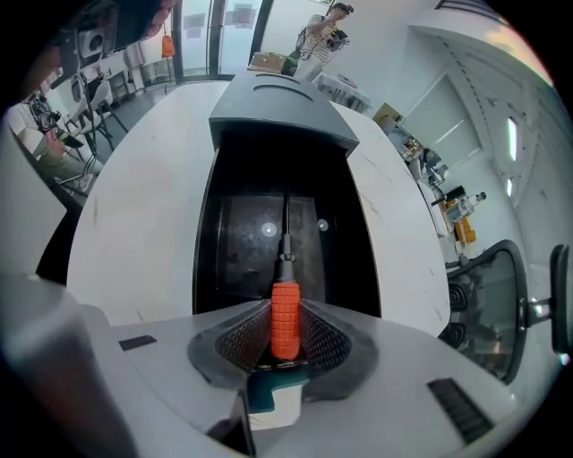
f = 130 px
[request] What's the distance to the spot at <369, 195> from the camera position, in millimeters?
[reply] 218 mm
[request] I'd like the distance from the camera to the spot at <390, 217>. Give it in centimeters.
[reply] 21.3 cm
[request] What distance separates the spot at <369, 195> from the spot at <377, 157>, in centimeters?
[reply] 15.5 cm
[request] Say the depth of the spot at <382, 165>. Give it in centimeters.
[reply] 26.8 cm
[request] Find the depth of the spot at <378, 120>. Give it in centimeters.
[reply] 225.1 cm
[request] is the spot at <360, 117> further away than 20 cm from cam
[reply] Yes
